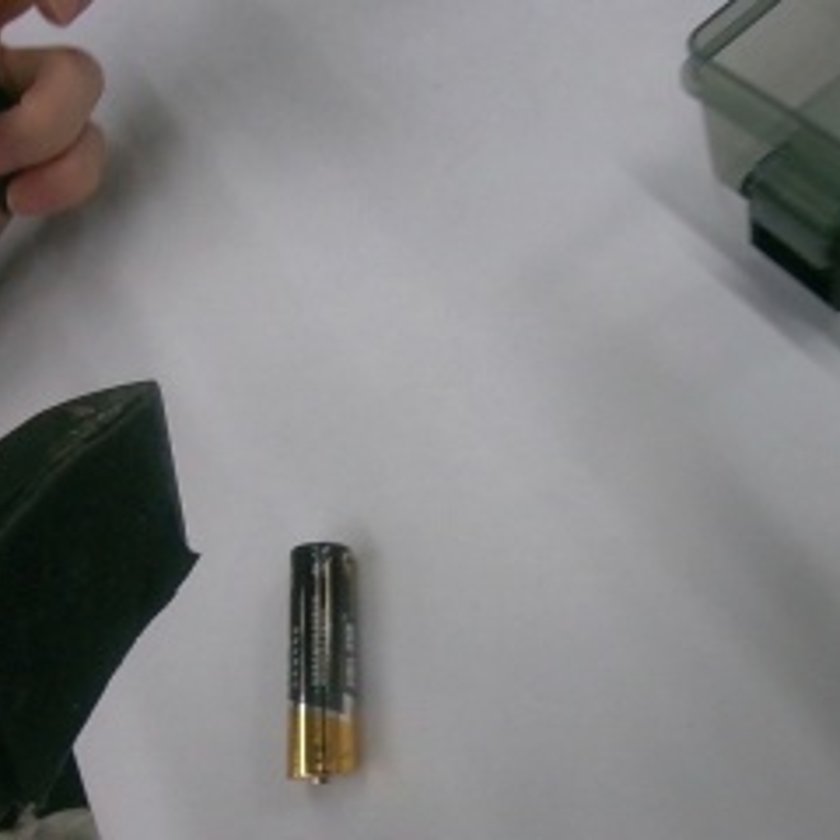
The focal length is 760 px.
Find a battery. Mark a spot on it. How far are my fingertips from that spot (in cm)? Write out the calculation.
Where the fingertips would meet: pixel (559, 464), depth ~ 11.2 cm
Battery: pixel (323, 663), depth ~ 16.2 cm
Ahead = object depth - fingertip depth = 16.2 - 11.2 = 5.0 cm
Right of the fingertips ~ -4.6 cm
Down from the fingertips ~ 4.5 cm
Total distance = sqrt(ahead**2 + right**2 + down**2) = sqrt(5.0**2 + (-4.6)**2 + 4.5**2) = 8.1 cm
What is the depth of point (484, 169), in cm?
21.3
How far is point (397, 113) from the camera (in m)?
0.234
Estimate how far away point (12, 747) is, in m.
0.060
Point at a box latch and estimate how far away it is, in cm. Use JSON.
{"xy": [803, 246], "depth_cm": 14.7}
